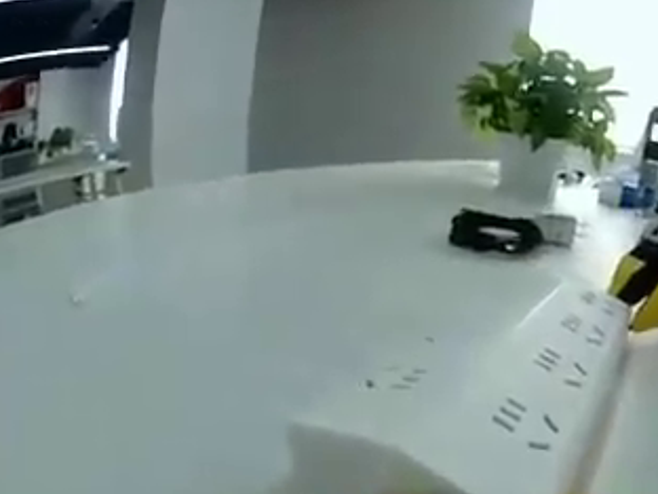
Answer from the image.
Which is the more faraway one, the long white power strip at pixel [484, 397] or the potted green plant at pixel [540, 102]?
A: the potted green plant B: the long white power strip
A
The white desk at pixel [146, 387] closer than 100 mm to the lens?
A: No B: Yes
A
What's the depth of pixel [254, 450] in this frame?
A: 93 mm B: 159 mm C: 32 mm D: 55 mm
B
Depth order question: does pixel [517, 127] come after pixel [300, 262] going away from the camera?
A: Yes B: No
A
Check whether the distance from the camera to pixel [184, 233] is below 200 mm.
A: Yes B: No
B
What's the depth of pixel [258, 395] in this frame?
A: 102 mm B: 194 mm
B
How far is pixel [254, 450] to the potted green plant at pixel [540, 102]?
A: 421 mm B: 600 mm C: 1223 mm D: 857 mm
D
the depth at pixel [441, 136]?
A: 4938 mm B: 3470 mm C: 2438 mm D: 7028 mm
C
